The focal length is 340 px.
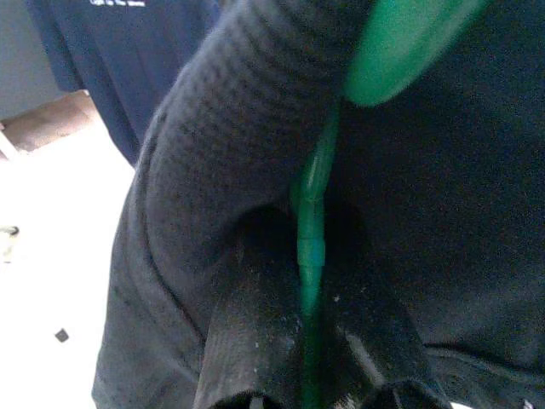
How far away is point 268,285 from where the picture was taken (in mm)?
60

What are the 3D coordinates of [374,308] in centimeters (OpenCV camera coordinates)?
(1.7, 1.7, 5.7)

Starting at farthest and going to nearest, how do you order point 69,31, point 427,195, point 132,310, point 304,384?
point 69,31, point 132,310, point 427,195, point 304,384

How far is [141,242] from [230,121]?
0.046 m

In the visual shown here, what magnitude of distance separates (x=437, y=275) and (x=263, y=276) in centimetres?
5.6

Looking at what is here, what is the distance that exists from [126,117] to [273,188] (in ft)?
2.636

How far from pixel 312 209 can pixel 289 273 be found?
13mm

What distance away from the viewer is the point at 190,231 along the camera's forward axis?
0.245ft

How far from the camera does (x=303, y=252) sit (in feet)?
0.212

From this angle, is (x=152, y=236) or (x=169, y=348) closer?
(x=152, y=236)

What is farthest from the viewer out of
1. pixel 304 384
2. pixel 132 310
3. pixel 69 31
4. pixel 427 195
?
pixel 69 31

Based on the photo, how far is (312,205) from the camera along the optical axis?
0.216 ft

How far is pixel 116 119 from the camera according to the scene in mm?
781

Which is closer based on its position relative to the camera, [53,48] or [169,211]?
[169,211]

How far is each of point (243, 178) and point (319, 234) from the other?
0.71 inches

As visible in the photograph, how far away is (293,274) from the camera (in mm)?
64

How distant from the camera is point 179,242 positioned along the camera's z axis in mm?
78

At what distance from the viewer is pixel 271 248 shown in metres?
0.067

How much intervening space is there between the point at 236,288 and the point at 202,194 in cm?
2.0

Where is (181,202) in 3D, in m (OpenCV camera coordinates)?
(-0.019, -0.001, 0.071)

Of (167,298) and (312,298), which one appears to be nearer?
(312,298)

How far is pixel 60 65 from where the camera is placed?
683 mm

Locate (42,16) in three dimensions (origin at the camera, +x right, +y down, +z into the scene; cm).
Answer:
(-42.3, -35.5, 62.3)
